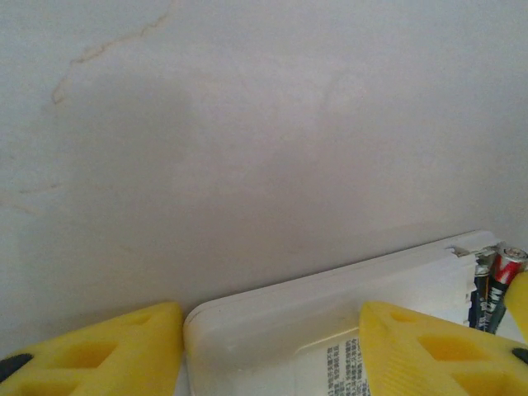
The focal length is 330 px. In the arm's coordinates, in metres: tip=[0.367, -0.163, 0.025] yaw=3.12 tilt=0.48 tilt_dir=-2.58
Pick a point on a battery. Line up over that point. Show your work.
Battery: pixel (510, 259)
Where the gripper would land: (269, 318)
Offset right in the image ≈ 0.090 m
Offset up in the image ≈ 0.006 m
Image right, in the arm's axes = (cos(yaw), sin(yaw)) = (cos(3.12), sin(3.12)) = (-1.000, 0.022)
Image up, in the arm's axes = (-sin(yaw), cos(yaw)) = (-0.022, -1.000)
Move = offset right × image right + offset up × image up = 0.090 × (-1.000, 0.022) + 0.006 × (-0.022, -1.000) = (-0.090, -0.004) m
New position = tip + move = (0.367, -0.163) + (-0.090, -0.004) = (0.277, -0.167) m
Length of the move = √((-0.090)² + (-0.004)²) = 0.090 m
Already lined up (within 0.02 m)? 0.090 ≥ 0.02, so no
